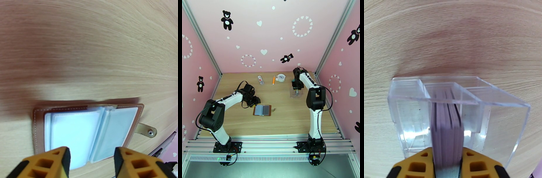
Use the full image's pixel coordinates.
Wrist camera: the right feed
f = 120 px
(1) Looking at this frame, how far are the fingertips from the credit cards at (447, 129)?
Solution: 4.3 centimeters.
